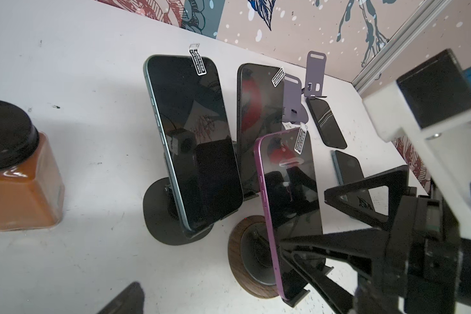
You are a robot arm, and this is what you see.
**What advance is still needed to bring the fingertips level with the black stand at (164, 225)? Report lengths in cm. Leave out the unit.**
13

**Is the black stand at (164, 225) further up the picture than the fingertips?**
yes

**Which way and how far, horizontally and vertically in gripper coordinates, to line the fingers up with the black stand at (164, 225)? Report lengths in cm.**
left: 9, down: 8

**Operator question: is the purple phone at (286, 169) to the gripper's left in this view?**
no

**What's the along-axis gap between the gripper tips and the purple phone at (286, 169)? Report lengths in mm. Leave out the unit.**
115

